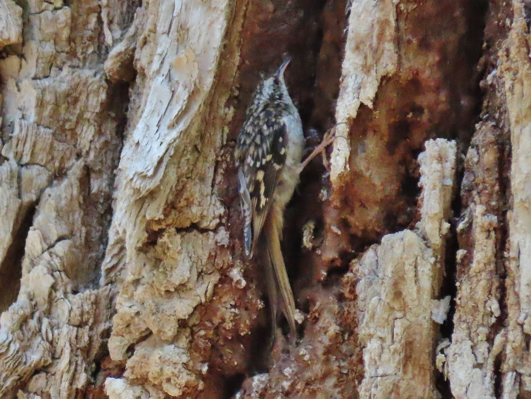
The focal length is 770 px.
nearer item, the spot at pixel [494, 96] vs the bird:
spot at pixel [494, 96]
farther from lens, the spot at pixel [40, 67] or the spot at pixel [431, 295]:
spot at pixel [40, 67]
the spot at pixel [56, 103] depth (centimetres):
37.0
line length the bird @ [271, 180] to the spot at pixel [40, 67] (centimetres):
12.4
